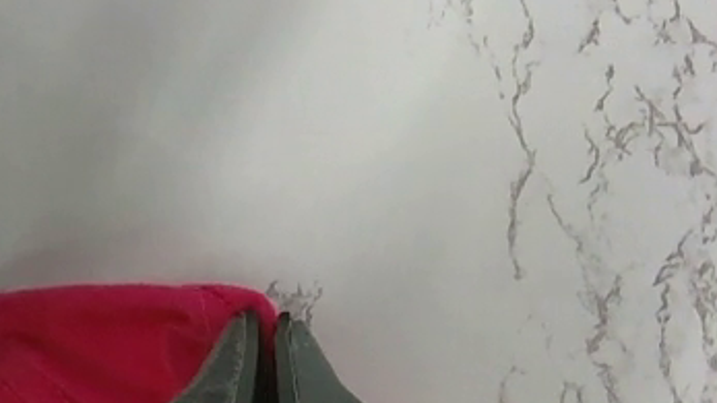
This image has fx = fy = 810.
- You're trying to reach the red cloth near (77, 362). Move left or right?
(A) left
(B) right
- A
